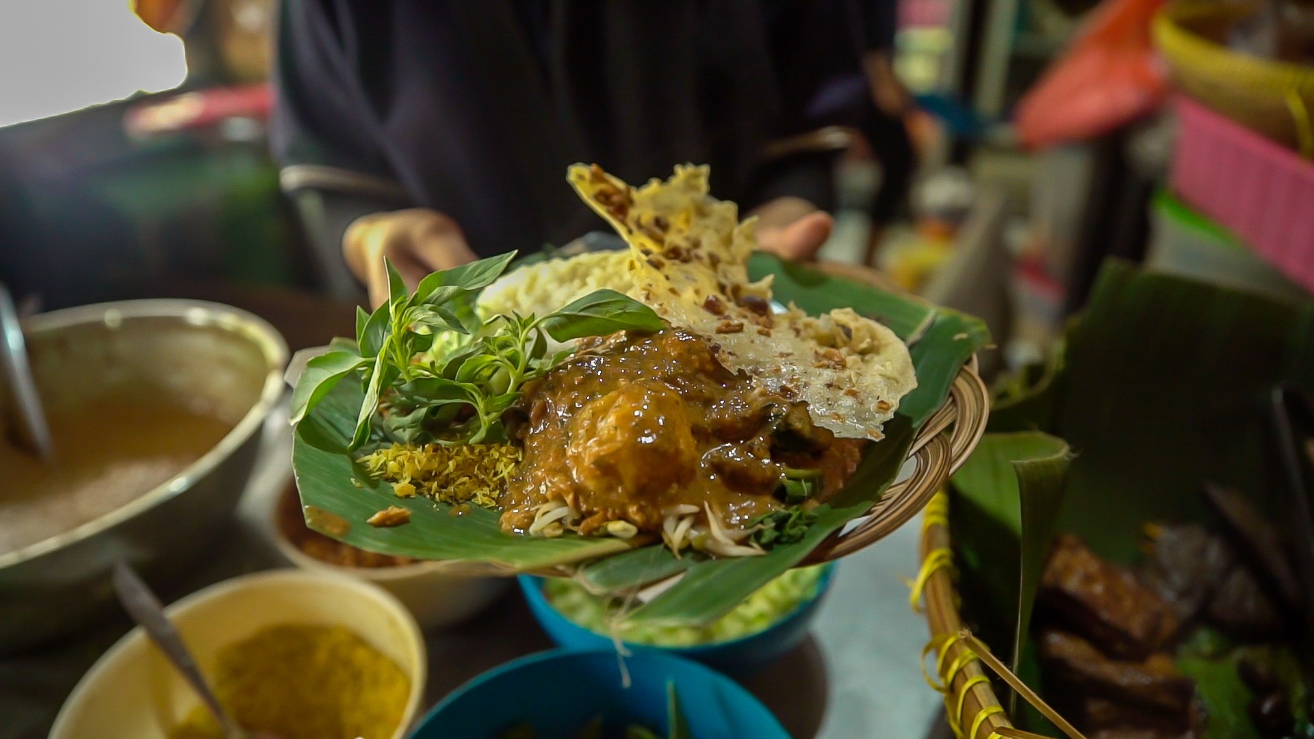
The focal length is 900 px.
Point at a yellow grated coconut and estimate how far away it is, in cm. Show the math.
Position in the image: (445, 471)
Endpoints: (361, 462), (514, 471)
Apparent size = √((514 - 361)² + (471 - 462)²) = 153 px
Actual size ≈ 6.2 cm
Distance = focal length · actual size / apparent size = 900 · 6.2 / 153 = 36.5 cm
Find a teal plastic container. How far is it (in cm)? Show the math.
Position in the image: (597, 694)
Endpoints: (426, 716), (757, 700)
Apparent size = √((757 - 426)² + (716 - 700)²) = 331 px
Actual size ≈ 15.1 cm
Distance = focal length · actual size / apparent size = 900 · 15.1 / 331 = 41.1 cm
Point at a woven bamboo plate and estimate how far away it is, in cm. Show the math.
Position in the image: (924, 454)
Endpoints: (887, 536), (905, 291)
Apparent size = √((905 - 887)² + (536 - 291)²) = 246 px
Actual size ≈ 9.7 cm
Distance = focal length · actual size / apparent size = 900 · 9.7 / 246 = 35.5 cm
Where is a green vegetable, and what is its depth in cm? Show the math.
Position in the image: (452, 355)
Endpoints: (295, 400), (649, 308)
Apparent size = √((649 - 295)² + (400 - 308)²) = 366 px
Actual size ≈ 14.9 cm
Distance = focal length · actual size / apparent size = 900 · 14.9 / 366 = 36.6 cm
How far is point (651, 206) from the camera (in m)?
0.450
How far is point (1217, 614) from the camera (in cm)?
50.2
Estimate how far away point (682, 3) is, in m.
0.631
